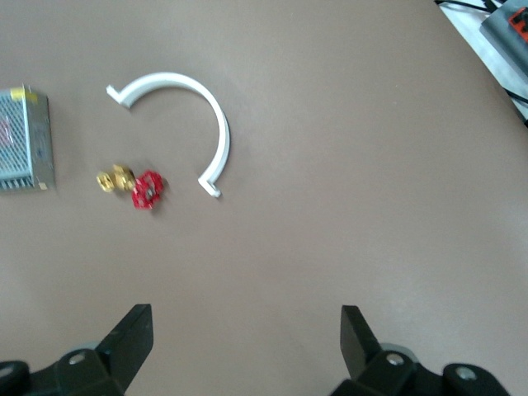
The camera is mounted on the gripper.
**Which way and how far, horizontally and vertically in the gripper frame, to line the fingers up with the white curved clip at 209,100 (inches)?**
The alignment correction needed for the white curved clip at 209,100 in the gripper's frame is 2.5in left and 6.7in up.

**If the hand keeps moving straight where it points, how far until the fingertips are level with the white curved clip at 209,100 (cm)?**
The white curved clip at 209,100 lies ahead of the gripper tips, along the gripper axis, by 26.4cm.

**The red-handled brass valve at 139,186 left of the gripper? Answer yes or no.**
Yes

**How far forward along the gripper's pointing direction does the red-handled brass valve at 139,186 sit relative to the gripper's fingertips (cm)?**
The forward offset of the red-handled brass valve at 139,186 from the gripper's fingertips along the gripper's axis is 22.7cm.

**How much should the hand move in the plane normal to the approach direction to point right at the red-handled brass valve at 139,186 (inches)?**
Aligning the claw with the red-handled brass valve at 139,186 in gripper coordinates takes 5.7in left and 2.4in up.

